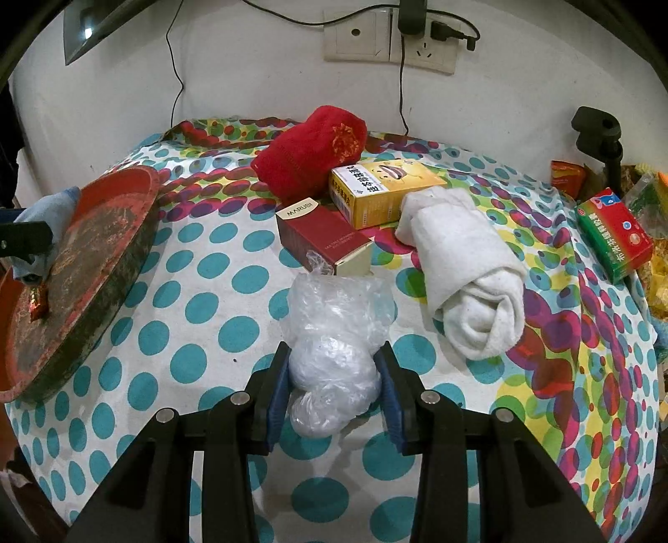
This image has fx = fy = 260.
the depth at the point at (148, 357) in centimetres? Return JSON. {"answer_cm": 12.4}
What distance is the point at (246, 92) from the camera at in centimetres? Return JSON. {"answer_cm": 30.0}
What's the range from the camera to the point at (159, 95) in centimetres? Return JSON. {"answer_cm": 30.0}
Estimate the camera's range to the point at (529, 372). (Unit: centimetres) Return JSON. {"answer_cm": 11.3}
